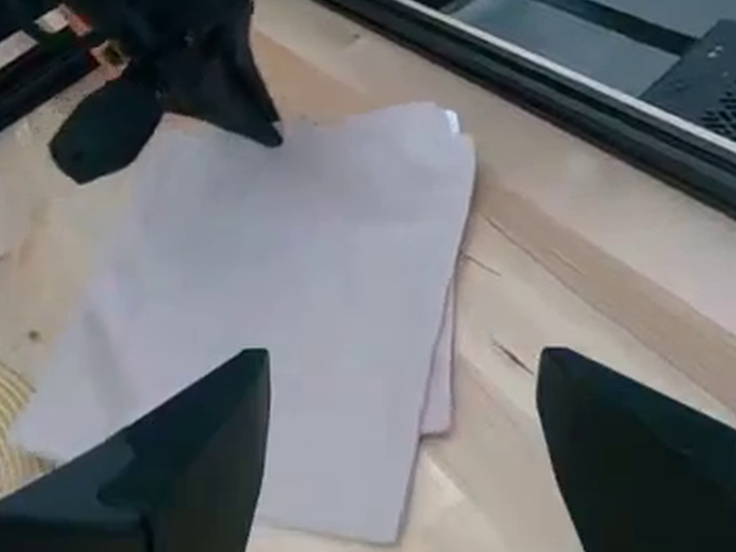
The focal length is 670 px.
Right now, the napkin near 283,252 is 290 millimetres from the gripper tips.
